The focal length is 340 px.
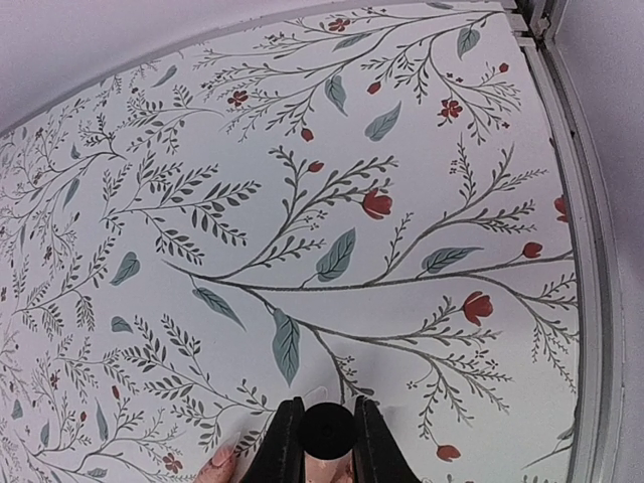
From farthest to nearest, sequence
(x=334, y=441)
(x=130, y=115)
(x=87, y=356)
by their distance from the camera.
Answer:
1. (x=130, y=115)
2. (x=87, y=356)
3. (x=334, y=441)

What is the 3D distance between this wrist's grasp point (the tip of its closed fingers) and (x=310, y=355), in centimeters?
7.6

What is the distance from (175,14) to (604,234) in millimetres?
400

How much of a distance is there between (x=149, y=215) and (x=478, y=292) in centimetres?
21.1

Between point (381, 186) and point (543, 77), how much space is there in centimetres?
15.3

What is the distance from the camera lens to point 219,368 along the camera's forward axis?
17.8cm

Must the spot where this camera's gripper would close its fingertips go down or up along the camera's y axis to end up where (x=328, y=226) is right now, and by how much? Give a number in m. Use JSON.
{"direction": "up", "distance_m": 0.059}

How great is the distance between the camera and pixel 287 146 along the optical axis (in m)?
0.202

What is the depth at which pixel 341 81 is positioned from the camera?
0.674ft

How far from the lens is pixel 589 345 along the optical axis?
5.80 inches

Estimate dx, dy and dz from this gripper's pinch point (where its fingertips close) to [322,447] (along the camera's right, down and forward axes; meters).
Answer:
(-0.002, -0.005, -0.024)

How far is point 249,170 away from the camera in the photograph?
0.205 metres

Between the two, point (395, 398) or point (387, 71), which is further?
point (387, 71)

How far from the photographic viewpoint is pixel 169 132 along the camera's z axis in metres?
0.233

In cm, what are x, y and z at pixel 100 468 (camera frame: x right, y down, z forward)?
(-16.9, 17.3, 18.1)

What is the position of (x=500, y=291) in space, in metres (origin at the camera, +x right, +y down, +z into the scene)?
(0.088, 0.025, 0.153)

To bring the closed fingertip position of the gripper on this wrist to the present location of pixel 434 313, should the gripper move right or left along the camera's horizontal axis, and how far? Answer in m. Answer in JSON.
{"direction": "right", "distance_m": 0.053}

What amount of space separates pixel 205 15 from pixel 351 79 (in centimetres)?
17.5

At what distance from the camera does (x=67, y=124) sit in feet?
0.935

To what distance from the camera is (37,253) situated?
0.817ft

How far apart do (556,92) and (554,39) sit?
6.2cm

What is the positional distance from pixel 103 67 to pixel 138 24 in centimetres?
8.4

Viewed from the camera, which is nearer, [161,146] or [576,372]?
[576,372]

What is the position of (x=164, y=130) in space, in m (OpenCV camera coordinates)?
(-0.122, -0.084, 0.235)

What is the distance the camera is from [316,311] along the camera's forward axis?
0.568 ft

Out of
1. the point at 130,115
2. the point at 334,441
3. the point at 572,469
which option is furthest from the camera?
the point at 130,115
